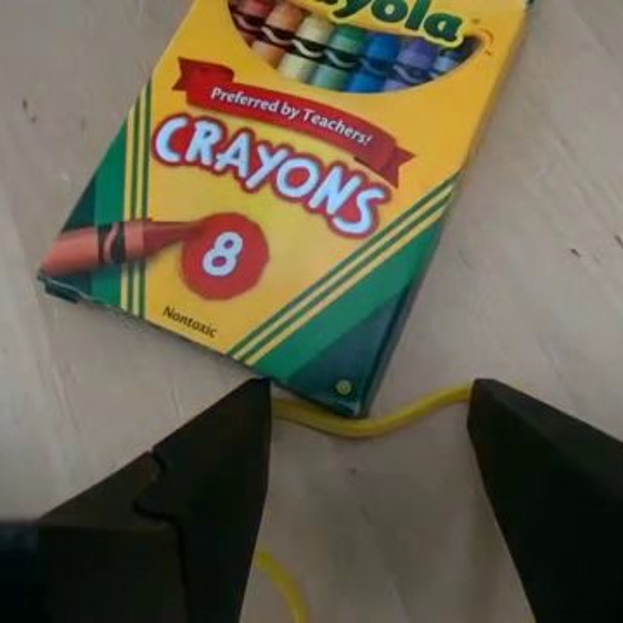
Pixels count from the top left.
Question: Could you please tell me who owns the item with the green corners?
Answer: Sorry, the photo doesn't show that.

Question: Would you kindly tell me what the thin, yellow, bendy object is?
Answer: It looks like a yellow cord or flexible strand.

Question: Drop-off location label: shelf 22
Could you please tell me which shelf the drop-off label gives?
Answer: The drop-off label gives shelf 22.

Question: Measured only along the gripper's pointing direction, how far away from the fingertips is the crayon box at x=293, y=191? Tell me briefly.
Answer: Approximately 1.6 cm.

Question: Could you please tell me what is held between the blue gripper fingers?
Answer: The gripper fingers are black, not blue.

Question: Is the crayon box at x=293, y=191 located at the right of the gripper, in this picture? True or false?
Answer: False

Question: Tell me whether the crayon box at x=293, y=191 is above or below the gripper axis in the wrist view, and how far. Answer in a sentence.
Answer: Nudge it 3.9 cm up.

